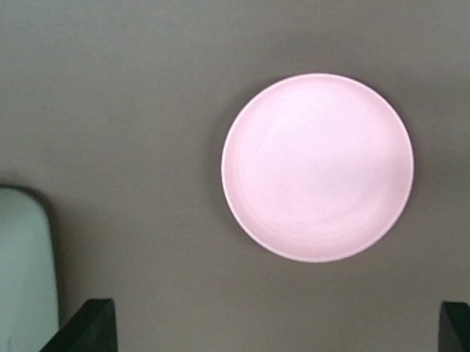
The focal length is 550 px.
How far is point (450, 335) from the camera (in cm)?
13.6
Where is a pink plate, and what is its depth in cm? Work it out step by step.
Position in the image: (317, 160)
Opposite edges: (250, 234), (384, 100)
Size in the image = √((384 - 250)² + (234 - 100)²) = 190 px
Real size ≈ 19.9 cm
Distance = focal length · real size / size in the image = 550 · 19.9 / 190 = 57.6 cm
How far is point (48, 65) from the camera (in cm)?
56.1
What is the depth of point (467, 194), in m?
0.608
